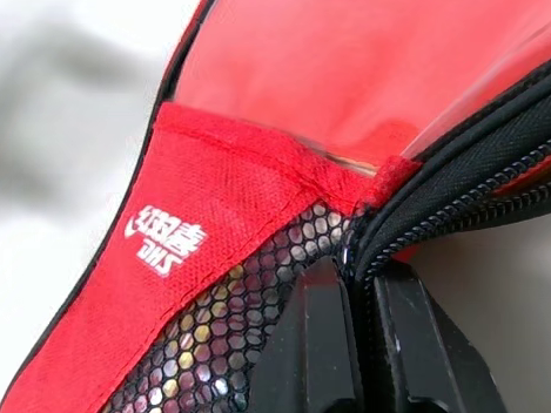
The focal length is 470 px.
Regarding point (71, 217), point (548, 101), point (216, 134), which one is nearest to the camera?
point (548, 101)

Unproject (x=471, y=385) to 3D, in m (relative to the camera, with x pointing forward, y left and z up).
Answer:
(0.060, -0.027, -0.024)

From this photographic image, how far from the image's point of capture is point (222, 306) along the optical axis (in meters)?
0.10

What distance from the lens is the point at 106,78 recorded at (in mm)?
238

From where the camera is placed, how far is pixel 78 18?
27.1 centimetres

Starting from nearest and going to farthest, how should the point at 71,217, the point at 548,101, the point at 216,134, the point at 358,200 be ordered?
the point at 548,101 → the point at 358,200 → the point at 216,134 → the point at 71,217

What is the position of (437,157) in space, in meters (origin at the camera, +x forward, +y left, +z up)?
(0.076, -0.027, 0.008)

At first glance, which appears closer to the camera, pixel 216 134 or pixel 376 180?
pixel 376 180

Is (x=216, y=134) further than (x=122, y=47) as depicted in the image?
No

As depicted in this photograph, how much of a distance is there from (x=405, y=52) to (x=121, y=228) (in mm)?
94

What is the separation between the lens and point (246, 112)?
139 millimetres

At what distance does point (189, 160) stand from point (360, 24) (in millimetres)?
60

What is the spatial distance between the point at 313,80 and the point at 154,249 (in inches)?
2.50

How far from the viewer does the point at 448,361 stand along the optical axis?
0.06 metres

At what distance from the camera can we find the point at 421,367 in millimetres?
62

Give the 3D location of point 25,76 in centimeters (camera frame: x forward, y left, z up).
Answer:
(27.3, 14.1, 7.3)

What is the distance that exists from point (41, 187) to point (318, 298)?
0.645 feet

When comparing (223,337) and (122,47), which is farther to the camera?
(122,47)

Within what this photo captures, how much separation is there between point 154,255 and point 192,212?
0.01 metres

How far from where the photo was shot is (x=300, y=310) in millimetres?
74

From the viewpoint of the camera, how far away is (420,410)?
0.192 ft

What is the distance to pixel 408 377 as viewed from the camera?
61 millimetres
